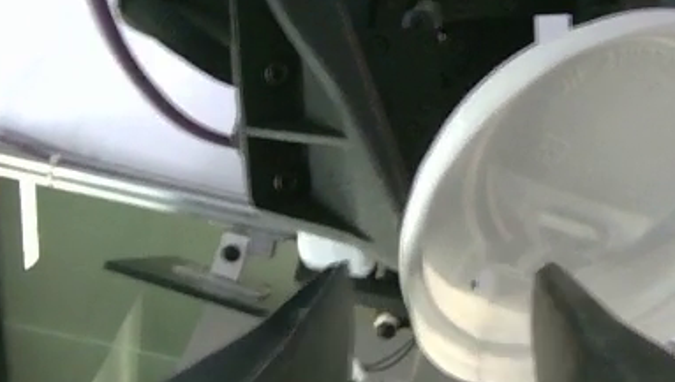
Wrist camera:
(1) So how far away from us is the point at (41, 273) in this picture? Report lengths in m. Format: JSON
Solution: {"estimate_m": 3.244}
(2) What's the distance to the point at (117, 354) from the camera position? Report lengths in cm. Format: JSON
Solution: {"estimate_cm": 340.9}
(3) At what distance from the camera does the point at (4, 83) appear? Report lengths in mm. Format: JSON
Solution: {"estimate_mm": 899}
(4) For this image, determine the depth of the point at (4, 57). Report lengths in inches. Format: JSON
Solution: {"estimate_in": 34.7}
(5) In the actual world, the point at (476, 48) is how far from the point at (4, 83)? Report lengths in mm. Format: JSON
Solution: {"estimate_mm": 782}
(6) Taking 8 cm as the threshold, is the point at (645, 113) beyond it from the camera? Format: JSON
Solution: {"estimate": true}
